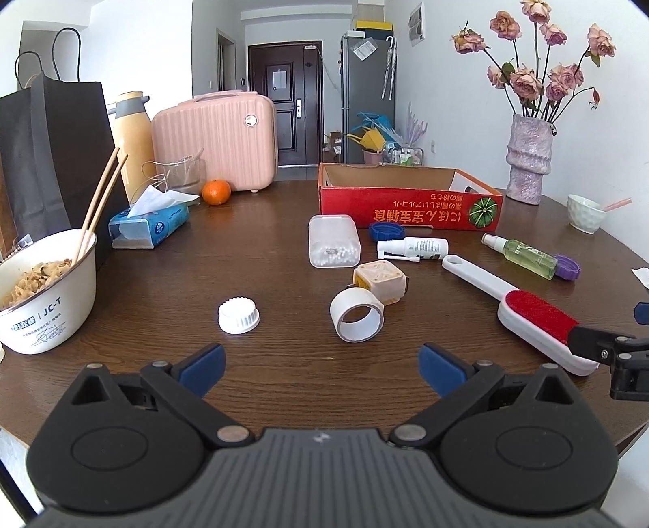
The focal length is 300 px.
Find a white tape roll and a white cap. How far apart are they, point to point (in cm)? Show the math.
White tape roll: at (361, 330), depth ≈ 27.4 cm
White cap: at (237, 314), depth ≈ 28.1 cm
Offset in the image plane ≈ 11.8 cm
Depth offset = 28.1 - 27.4 = 0.7 cm
Total distance = sqrt(offset in the image plane^2 + depth offset^2) = sqrt(11.8^2 + 0.7^2) = 11.8 cm
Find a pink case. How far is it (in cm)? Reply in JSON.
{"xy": [233, 125], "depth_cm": 61.4}
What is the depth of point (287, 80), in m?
4.122
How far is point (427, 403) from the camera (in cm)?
20.8
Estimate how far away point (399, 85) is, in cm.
261.1
